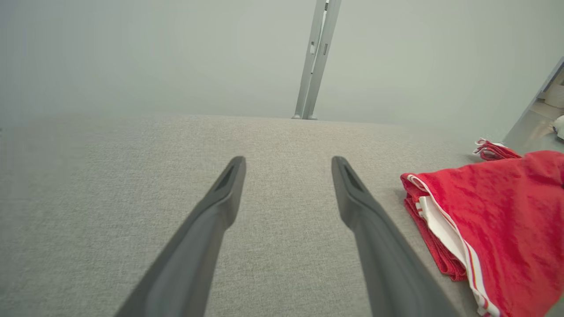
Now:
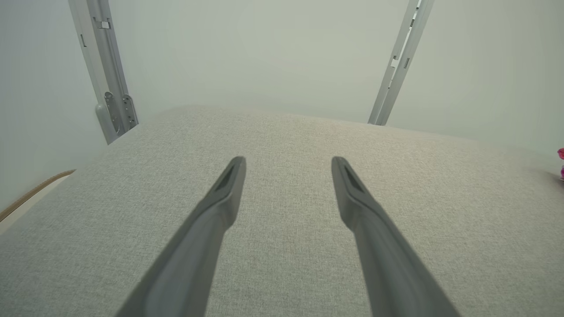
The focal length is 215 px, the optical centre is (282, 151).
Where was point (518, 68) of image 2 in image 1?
[427, 51]
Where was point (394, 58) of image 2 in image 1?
[312, 44]
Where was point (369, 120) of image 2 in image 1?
[296, 111]
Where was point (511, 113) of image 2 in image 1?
[424, 94]
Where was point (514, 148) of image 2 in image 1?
[427, 130]
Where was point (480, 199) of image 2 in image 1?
[395, 199]
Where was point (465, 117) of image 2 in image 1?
[384, 101]
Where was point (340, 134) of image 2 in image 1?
[247, 137]
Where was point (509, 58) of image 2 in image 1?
[418, 41]
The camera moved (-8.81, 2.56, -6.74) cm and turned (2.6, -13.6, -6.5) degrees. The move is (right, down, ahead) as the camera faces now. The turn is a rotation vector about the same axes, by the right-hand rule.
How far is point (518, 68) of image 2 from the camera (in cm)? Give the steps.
Match in image 1: (427, 51)
Lens distortion: too large to triangulate
Depth: about 71.5 cm
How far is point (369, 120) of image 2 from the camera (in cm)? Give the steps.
Match in image 1: (296, 111)
Lens distortion: small
With the camera's turn undone = (296, 111) rotated by (-2.6, 13.6, 6.5) degrees = (353, 124)
Parallax in x = 353 - 369 = -16 px
Pixels from centre = 353 - 282 = 71 px
Depth = (focal length * move right - pixels from centre * move ahead) / parallax = (215 * (-8.81) - 71 * (-6.74)) / (-16) = (-1894.15 - (-478.54)) / (-16) = -1415.61 / (-16) = 88.5 cm
